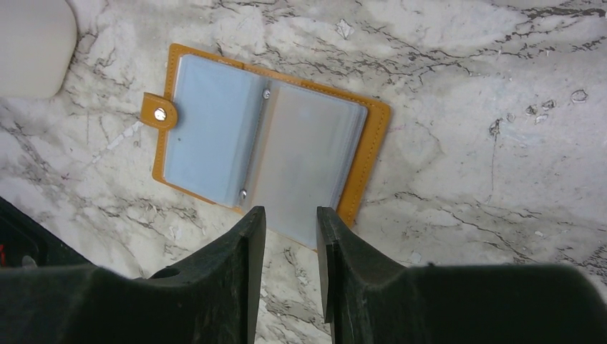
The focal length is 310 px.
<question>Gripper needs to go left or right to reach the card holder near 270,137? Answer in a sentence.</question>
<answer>The side of the gripper that the card holder near 270,137 is on is the left.</answer>
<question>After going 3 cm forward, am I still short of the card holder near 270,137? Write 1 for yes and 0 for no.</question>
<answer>1</answer>
